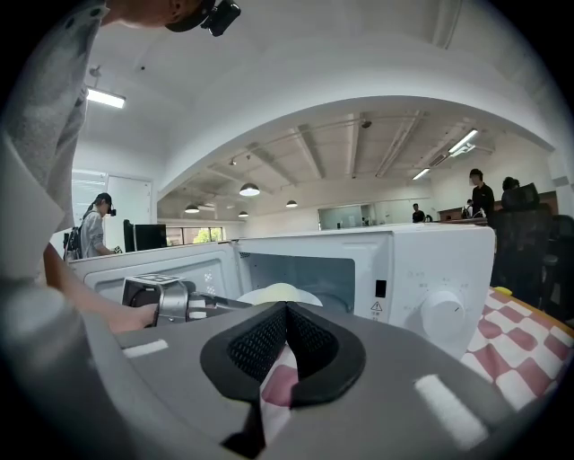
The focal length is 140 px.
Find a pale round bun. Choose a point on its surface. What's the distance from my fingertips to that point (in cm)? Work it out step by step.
Where the fingertips would meet: at (279, 295), depth ≈ 10.7 cm
Pale round bun: at (275, 293), depth ≈ 22.2 cm
Ahead = object depth − fingertip depth = 22.2 − 10.7 = 11.5 cm
Right of the fingertips ≈ -1.3 cm
Down from the fingertips ≈ 5.4 cm
Straight-line distance = √(ahead² + right² + down²) = √(11.5² + (-1.3)² + 5.4²) = 12.8 cm
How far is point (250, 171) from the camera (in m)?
4.045
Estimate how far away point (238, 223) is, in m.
5.430
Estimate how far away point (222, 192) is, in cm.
473.1
